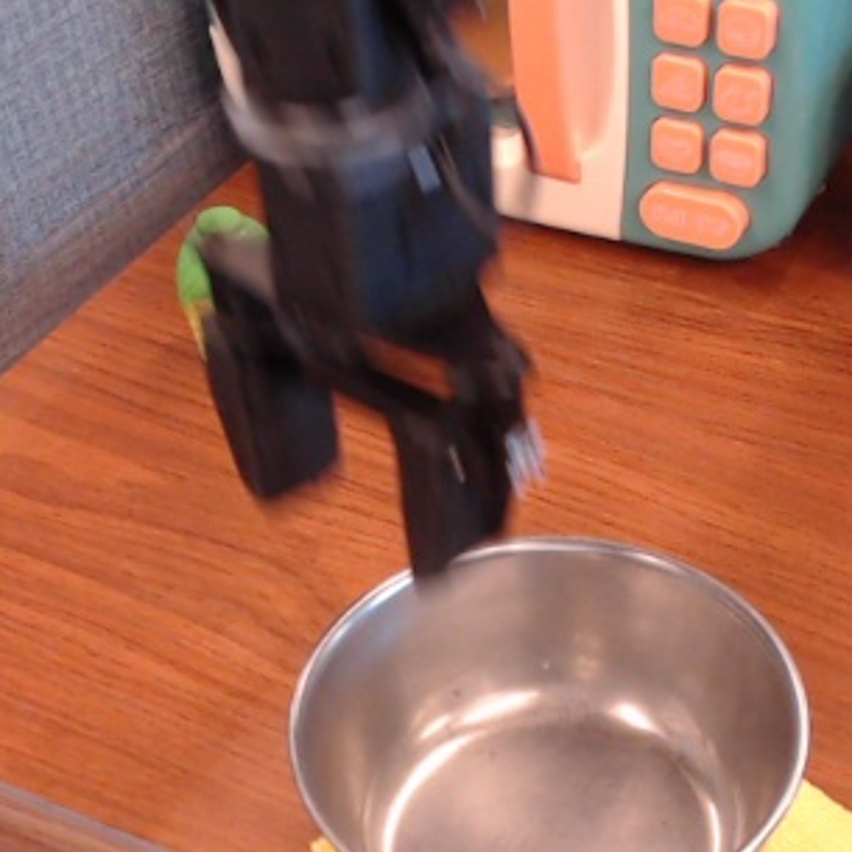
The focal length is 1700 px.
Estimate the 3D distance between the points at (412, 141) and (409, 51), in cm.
1.9
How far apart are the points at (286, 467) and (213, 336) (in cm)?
4.1
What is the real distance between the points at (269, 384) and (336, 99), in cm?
8.9
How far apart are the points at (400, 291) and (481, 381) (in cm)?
2.6
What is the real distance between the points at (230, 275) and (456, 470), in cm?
8.4
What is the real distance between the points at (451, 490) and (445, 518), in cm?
0.8
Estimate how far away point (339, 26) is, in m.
0.321
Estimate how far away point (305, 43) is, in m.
0.325
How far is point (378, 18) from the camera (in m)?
0.328
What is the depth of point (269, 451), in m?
0.412
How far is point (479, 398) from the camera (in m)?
0.359
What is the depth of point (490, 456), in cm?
36.1
